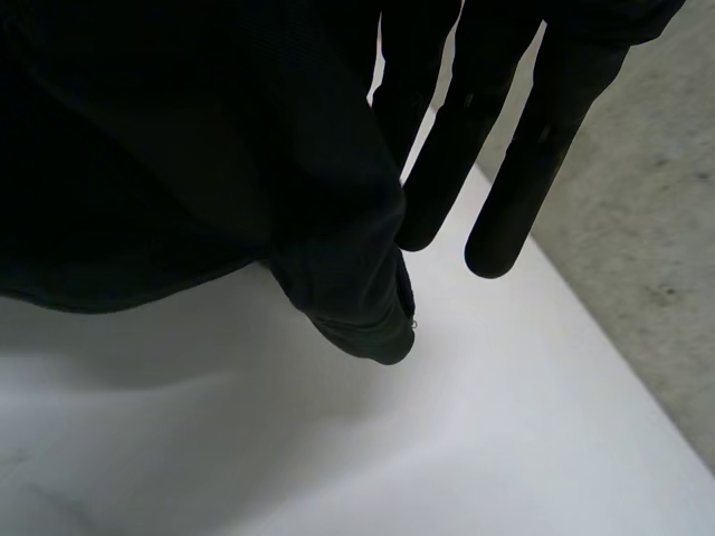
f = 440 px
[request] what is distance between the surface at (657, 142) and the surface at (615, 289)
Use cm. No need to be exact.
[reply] Around 16 centimeters, point to point.
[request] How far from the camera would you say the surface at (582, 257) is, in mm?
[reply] The surface at (582, 257) sits about 496 millimeters away.
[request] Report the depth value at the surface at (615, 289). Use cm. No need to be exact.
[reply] Its depth is about 47 centimeters.
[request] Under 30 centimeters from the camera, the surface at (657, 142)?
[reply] no
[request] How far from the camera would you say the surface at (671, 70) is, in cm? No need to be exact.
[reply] Maybe 43 centimeters.
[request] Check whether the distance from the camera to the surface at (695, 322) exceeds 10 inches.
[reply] yes
